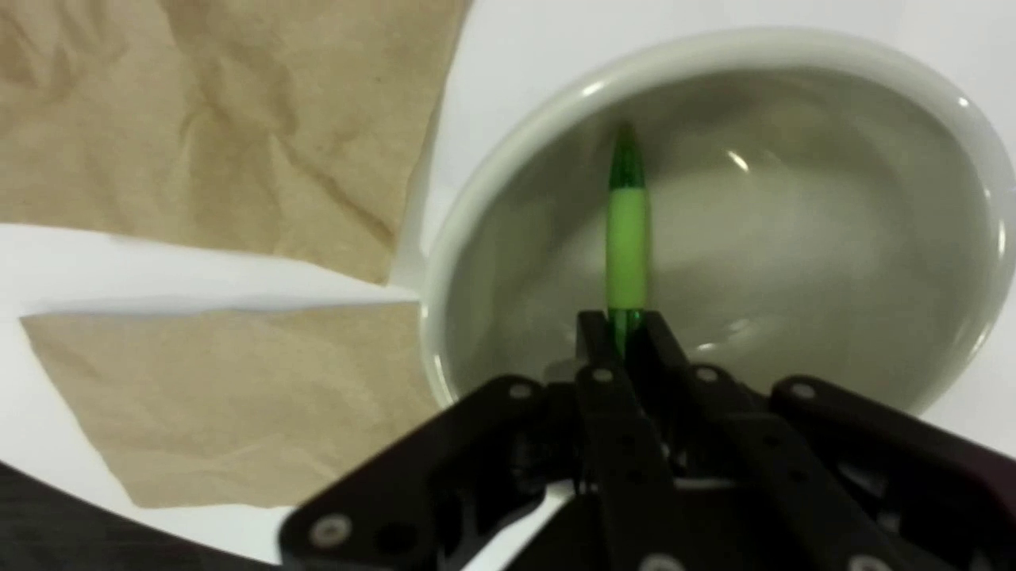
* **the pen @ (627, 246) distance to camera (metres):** 0.16
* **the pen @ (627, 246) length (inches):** 2
